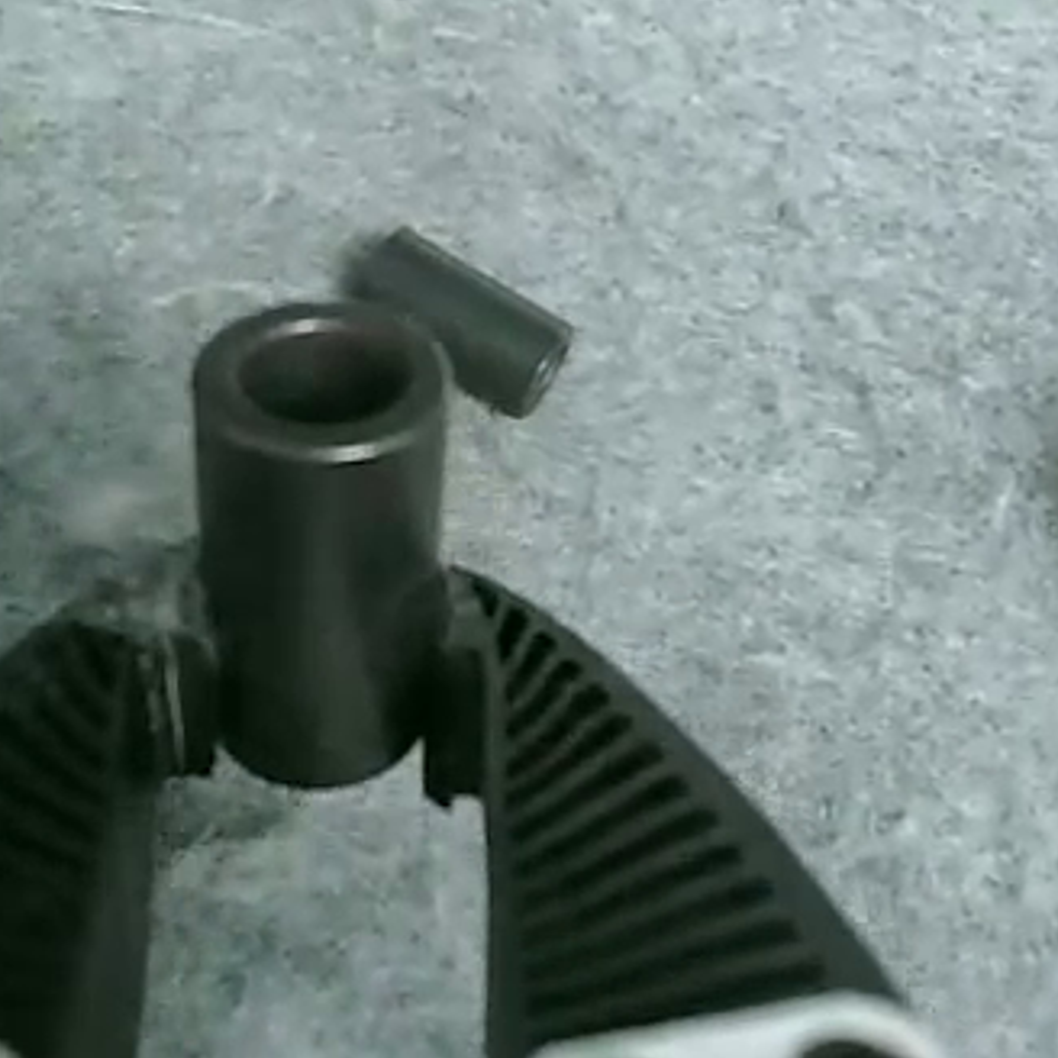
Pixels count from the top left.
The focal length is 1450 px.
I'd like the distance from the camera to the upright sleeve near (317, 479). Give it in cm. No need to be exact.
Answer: 9 centimetres.
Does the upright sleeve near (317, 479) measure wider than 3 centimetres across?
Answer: No.
